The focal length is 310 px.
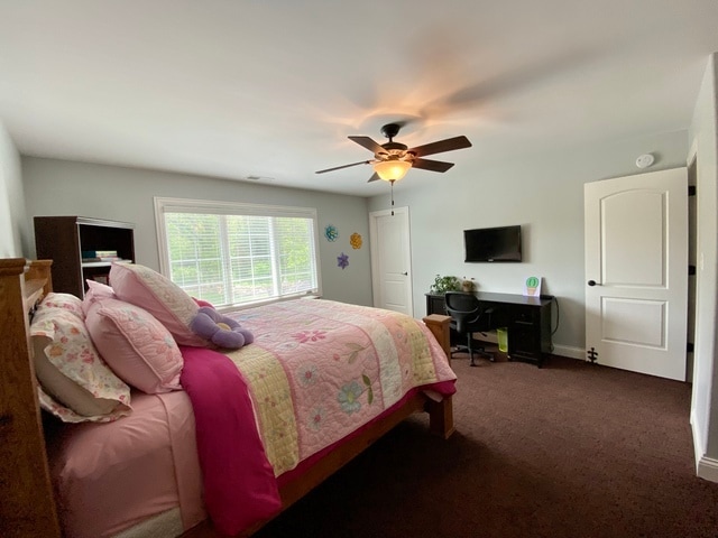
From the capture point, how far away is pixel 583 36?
4.76 feet

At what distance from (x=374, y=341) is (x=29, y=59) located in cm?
218

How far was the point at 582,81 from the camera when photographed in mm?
1861

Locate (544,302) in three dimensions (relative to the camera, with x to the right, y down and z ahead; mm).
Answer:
(2101, 375, 3510)

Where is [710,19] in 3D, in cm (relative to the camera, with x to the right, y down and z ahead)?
(154, -109, 136)

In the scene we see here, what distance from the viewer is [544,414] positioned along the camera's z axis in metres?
2.49

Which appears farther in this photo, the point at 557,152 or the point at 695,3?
the point at 557,152

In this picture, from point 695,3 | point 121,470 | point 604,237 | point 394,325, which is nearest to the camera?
point 121,470

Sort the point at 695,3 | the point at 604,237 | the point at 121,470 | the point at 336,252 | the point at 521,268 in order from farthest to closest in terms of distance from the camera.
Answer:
the point at 336,252
the point at 521,268
the point at 604,237
the point at 695,3
the point at 121,470

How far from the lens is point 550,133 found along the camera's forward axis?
9.11ft

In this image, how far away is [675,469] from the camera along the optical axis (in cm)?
183

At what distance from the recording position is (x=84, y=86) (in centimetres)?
167

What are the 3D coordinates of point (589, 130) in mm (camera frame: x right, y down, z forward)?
(2043, -1228, 2748)

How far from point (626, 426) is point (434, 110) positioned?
2.68m

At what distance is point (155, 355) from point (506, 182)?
160 inches

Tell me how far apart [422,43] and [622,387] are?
3.33 meters

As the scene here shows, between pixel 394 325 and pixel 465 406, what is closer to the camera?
pixel 394 325

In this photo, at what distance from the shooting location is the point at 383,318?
86.0 inches

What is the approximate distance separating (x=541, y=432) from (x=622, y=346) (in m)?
1.67

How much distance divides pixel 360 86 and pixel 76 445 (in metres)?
2.03

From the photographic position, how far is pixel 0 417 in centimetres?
79

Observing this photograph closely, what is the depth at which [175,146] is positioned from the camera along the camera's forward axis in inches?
104

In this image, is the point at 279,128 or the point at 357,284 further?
the point at 357,284
